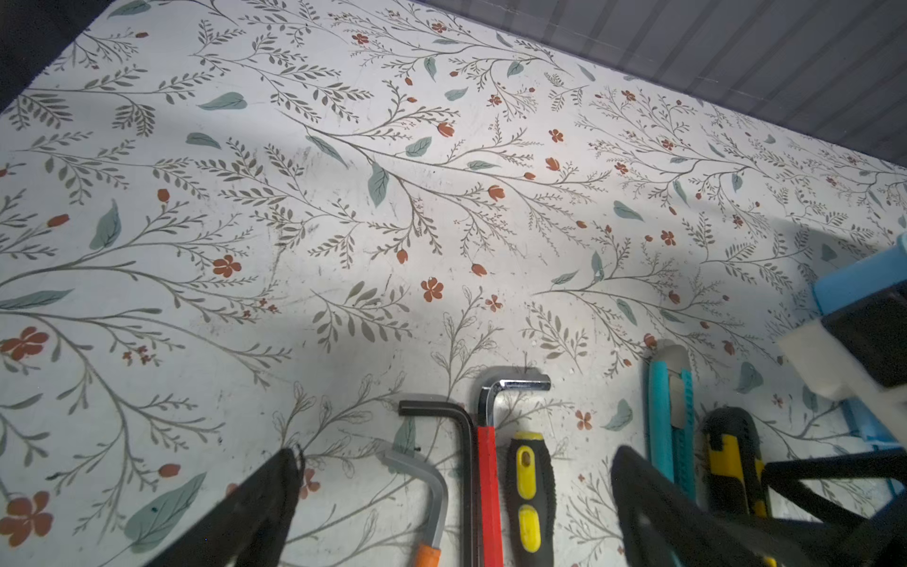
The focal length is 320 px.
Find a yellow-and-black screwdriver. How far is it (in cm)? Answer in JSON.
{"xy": [530, 473], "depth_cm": 16.9}
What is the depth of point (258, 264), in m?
0.202
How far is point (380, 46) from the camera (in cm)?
31.7
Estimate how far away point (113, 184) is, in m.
0.200
